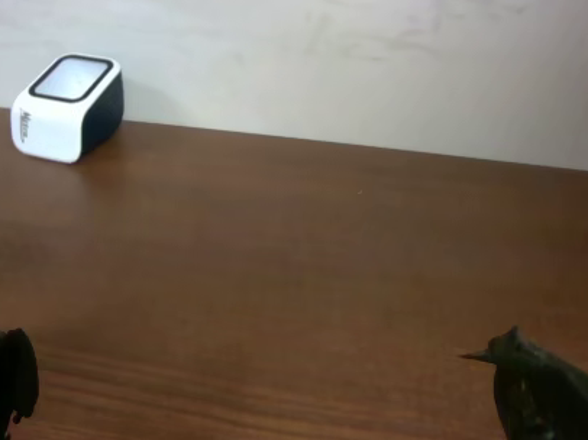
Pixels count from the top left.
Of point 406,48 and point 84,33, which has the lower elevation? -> point 84,33
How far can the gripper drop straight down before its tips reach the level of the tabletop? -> 17.0 centimeters
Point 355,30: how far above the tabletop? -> 14.6 centimeters
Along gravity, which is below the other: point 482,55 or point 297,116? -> point 297,116
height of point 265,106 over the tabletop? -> 4.1 centimeters
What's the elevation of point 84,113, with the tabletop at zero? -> 5.8 centimeters
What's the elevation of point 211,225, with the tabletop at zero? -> 0.0 centimeters
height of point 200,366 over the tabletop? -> 0.0 centimeters
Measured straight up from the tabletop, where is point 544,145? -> 3.0 centimeters
